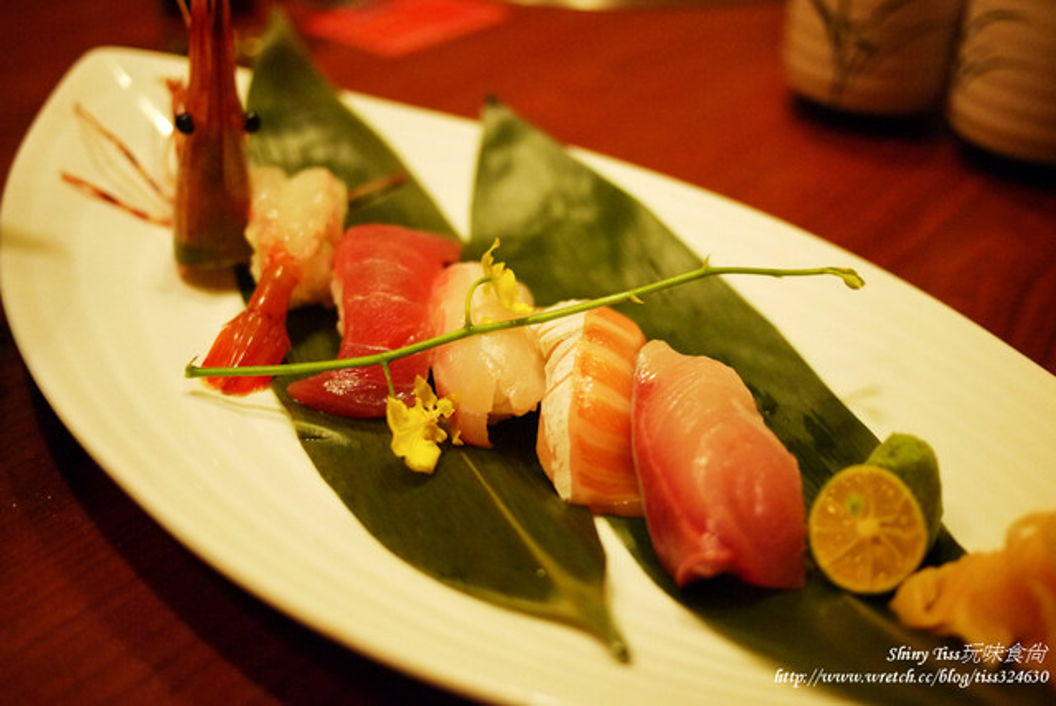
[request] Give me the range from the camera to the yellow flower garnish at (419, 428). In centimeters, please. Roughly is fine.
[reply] Close to 29 centimetres.
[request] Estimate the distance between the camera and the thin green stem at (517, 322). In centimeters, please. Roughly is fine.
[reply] Its depth is about 30 centimetres.
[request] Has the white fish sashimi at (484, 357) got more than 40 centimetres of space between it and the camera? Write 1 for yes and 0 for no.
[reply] 0
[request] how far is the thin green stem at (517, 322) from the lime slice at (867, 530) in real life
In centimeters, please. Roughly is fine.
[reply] I get 10 centimetres.
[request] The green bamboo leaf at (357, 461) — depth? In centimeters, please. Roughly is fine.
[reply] Maybe 29 centimetres.
